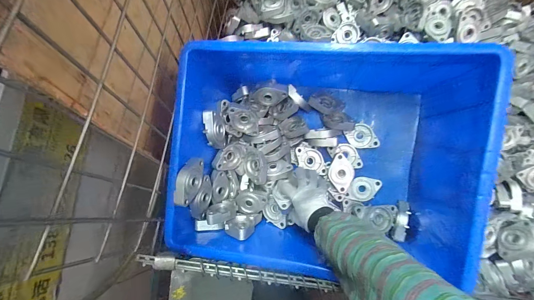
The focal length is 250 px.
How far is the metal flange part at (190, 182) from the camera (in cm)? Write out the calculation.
Opposite edges: (194, 158), (182, 206)
True span ≈ 10.1 cm
Span in the image = sqrt((194 - 182)^2 + (206 - 158)^2) = 49 px
Distance = focal length * true span / span in the image = 250 * 10.1 / 49 = 51.5 cm
